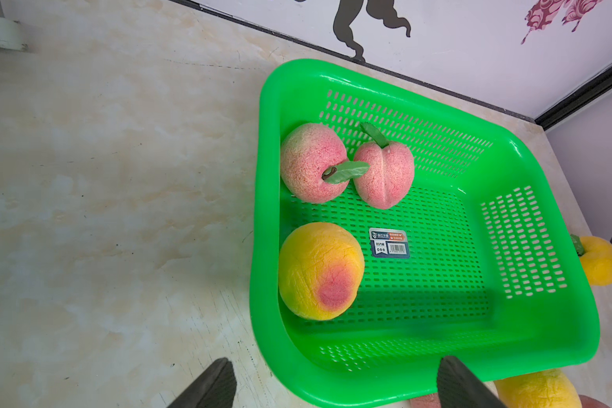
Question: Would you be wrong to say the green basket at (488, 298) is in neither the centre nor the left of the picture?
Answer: no

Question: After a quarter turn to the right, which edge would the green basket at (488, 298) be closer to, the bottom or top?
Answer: bottom

